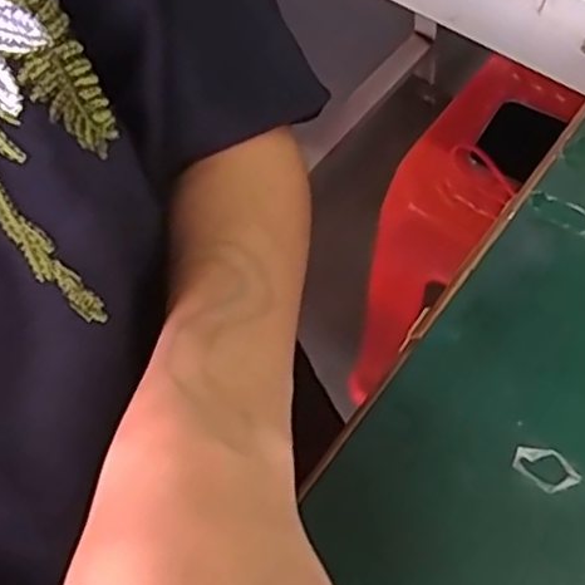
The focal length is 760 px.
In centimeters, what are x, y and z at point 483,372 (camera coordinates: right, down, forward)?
(6.5, 2.7, 25.8)

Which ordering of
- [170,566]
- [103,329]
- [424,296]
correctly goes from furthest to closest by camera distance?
[424,296], [103,329], [170,566]

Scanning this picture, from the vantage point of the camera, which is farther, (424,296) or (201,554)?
(424,296)

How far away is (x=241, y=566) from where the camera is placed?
0.189m

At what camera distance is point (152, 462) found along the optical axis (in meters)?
0.210

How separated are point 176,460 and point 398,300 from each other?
56.7cm

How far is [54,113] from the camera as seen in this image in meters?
0.210

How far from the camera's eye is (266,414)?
0.753 ft

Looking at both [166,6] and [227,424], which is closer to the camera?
[227,424]

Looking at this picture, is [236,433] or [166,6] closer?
[236,433]

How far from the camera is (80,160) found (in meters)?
0.222

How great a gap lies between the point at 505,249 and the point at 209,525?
0.477ft

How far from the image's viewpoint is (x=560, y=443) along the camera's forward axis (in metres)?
0.246

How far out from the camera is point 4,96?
19.9cm

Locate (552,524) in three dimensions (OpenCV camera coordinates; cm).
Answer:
(8.1, 7.1, 23.8)

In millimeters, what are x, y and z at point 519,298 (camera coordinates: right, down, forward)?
(81, 2, 268)

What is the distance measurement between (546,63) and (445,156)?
0.277m

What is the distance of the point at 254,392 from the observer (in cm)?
23.4

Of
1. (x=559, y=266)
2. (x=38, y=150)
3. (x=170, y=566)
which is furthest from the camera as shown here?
(x=559, y=266)

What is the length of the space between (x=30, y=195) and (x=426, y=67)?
1.036 m

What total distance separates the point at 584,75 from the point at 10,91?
0.889 feet

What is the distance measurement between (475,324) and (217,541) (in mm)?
119

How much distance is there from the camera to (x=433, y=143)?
0.651m
